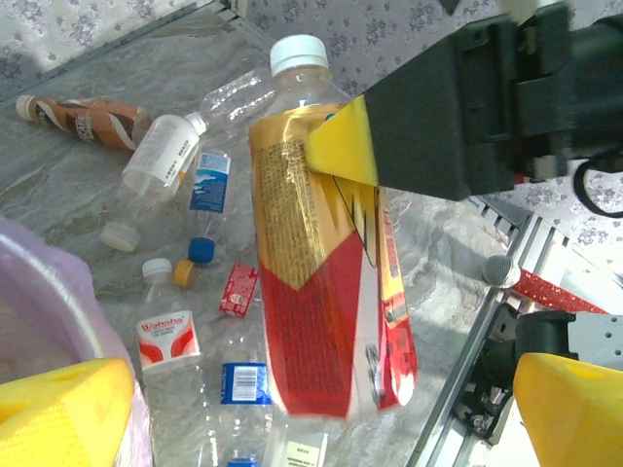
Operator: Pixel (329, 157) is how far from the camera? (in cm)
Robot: Approximately 16.0 centimeters.
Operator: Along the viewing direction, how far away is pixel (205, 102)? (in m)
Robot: Approximately 0.612 meters.
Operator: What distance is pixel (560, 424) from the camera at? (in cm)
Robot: Approximately 7.6 centimeters.
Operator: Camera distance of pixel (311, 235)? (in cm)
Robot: Approximately 16.3 centimeters.
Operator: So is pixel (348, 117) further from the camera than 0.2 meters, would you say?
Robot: No.
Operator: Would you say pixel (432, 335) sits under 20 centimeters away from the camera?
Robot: No.
